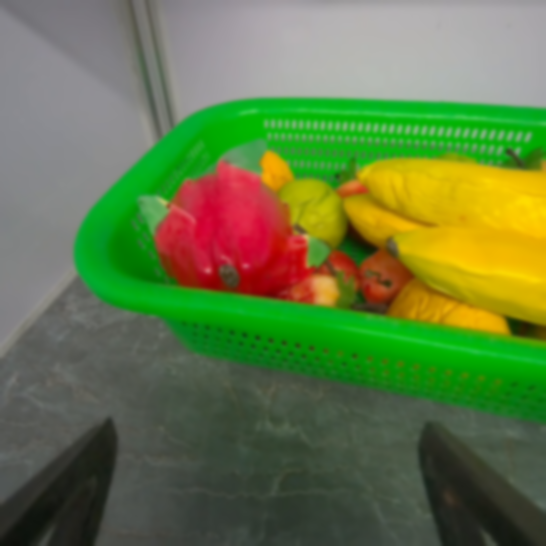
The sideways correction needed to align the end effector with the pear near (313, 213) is 4.6 centimetres right.
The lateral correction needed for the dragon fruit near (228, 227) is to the left.
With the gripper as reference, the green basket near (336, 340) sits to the right.
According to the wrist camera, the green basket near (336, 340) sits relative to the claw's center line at 0.9 centimetres up.
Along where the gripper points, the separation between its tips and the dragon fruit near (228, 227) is 9.9 centimetres.
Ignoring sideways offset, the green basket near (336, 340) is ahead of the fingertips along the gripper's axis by 3.6 centimetres.
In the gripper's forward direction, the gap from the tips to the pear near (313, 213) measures 17.5 centimetres.
